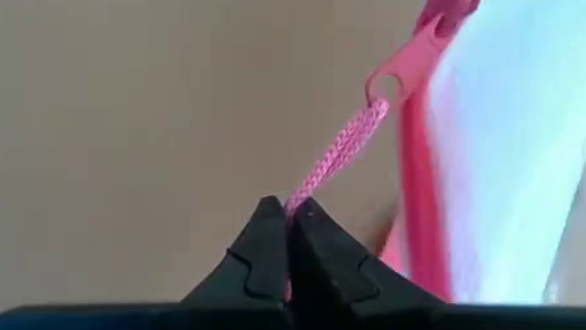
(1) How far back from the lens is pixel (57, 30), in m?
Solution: about 0.15 m
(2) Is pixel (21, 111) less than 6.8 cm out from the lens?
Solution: no
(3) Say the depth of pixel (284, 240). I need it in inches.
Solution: about 3 in
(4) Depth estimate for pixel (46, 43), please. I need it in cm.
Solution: about 15 cm
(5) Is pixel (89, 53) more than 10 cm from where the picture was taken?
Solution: yes
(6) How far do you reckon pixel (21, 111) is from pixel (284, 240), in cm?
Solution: about 12 cm
